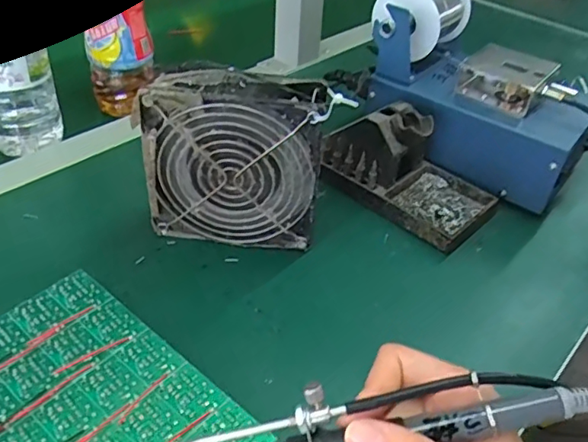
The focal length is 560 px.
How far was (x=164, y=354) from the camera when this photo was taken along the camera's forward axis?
1.067 ft

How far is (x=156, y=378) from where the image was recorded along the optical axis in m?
0.313

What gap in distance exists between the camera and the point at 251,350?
34.7 centimetres

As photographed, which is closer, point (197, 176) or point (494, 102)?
point (197, 176)

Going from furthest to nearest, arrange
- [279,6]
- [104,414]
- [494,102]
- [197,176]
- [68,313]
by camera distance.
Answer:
[279,6] > [494,102] > [197,176] > [68,313] > [104,414]

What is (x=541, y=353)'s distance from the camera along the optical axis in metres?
0.372

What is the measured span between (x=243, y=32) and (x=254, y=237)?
29.89 inches

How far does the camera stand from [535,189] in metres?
0.453

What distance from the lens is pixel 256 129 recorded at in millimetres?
354

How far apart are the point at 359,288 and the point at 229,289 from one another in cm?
9.2

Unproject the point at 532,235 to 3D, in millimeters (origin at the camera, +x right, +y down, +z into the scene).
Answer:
(197, 12, 461)

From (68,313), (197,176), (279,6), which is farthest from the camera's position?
(279,6)

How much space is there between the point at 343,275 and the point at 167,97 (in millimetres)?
172

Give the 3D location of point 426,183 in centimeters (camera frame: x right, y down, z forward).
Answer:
(11.6, -3.3, 48.9)

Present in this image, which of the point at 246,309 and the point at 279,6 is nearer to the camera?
the point at 246,309

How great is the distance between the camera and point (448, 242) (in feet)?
1.387

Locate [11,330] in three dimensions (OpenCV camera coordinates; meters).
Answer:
(-0.167, 0.064, 0.330)

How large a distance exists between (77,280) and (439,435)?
246 mm

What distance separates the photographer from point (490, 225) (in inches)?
17.82

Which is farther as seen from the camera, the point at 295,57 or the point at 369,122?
the point at 295,57

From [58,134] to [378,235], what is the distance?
1.033ft

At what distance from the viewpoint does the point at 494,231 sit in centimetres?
44.9

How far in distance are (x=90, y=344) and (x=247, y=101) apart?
0.174 meters
